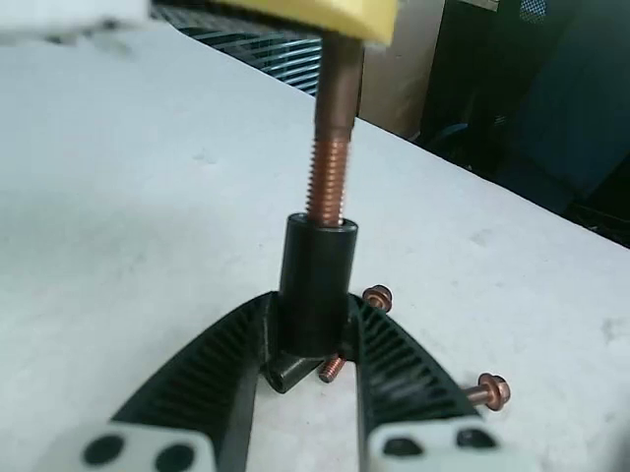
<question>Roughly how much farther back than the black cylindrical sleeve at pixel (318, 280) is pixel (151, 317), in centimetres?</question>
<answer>15.3 centimeters</answer>
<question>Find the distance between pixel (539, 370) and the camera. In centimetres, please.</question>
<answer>27.5 centimeters</answer>
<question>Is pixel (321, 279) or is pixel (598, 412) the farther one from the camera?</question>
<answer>pixel (598, 412)</answer>
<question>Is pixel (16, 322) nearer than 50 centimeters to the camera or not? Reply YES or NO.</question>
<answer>YES</answer>
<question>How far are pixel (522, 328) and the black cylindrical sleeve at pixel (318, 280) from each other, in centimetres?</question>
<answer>24.0 centimeters</answer>
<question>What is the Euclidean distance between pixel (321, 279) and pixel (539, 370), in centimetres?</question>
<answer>22.6 centimeters</answer>
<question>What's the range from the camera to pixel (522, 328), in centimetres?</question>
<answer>30.0 centimeters</answer>
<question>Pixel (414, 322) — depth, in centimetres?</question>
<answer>29.0 centimeters</answer>
